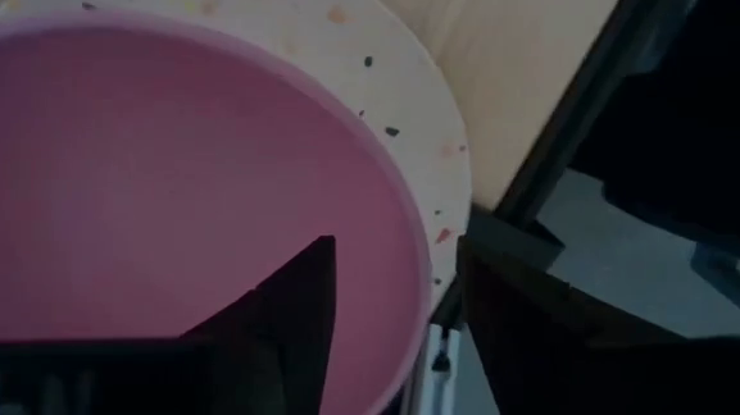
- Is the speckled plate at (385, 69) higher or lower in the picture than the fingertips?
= higher
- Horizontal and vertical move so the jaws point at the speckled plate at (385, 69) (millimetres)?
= 1 to the left and 43 up
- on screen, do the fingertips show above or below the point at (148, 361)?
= above
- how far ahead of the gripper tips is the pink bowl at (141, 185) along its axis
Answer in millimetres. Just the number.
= 64
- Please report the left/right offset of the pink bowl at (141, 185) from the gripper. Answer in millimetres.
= 101 to the left
